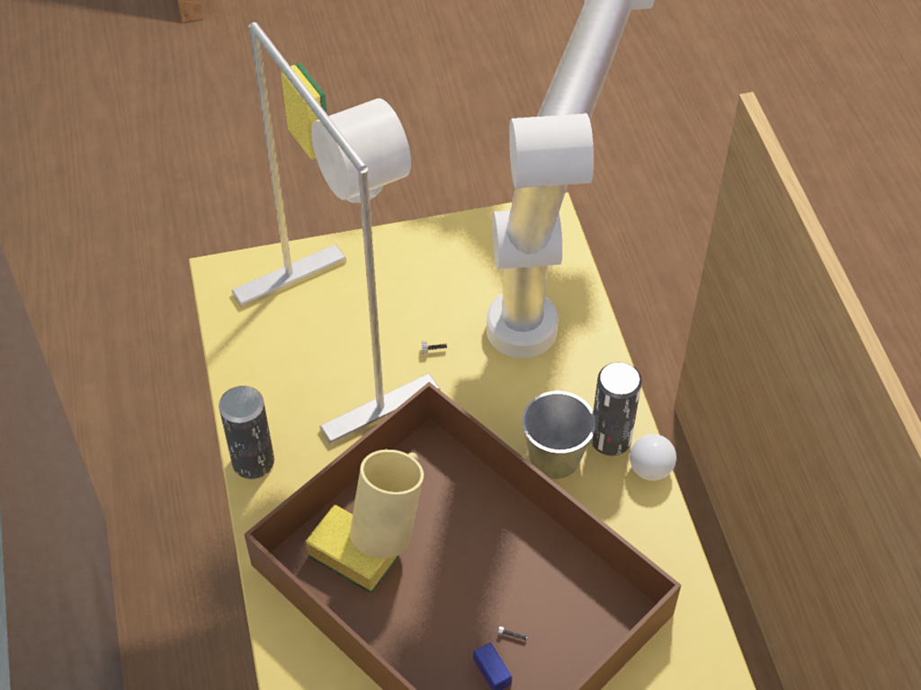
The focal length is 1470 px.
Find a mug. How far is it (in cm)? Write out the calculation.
Position in the image: (383, 509)
Endpoints: (377, 557), (395, 451)
Apparent size = √((395 − 377)² + (557 − 451)²) = 108 px
True size ≈ 12.3 cm
Depth = focal length × true size ÷ apparent size = 1470 × 12.3 ÷ 108 = 167.4 cm
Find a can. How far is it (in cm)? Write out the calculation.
Position in the image: (615, 408)
Endpoints: (593, 405), (636, 412)
Apparent size = √((636 − 593)² + (412 − 405)²) = 44 px
True size ≈ 5.1 cm
Depth = focal length × true size ÷ apparent size = 1470 × 5.1 ÷ 44 = 170.4 cm
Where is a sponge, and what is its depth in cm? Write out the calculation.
Position in the image: (344, 553)
Endpoints: (317, 526), (384, 575)
Apparent size = √((384 − 317)² + (575 − 526)²) = 83 px
True size ≈ 9.8 cm
Depth = focal length × true size ÷ apparent size = 1470 × 9.8 ÷ 83 = 173.6 cm
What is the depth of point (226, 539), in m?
2.49
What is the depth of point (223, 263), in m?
2.02
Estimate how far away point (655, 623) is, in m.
1.66
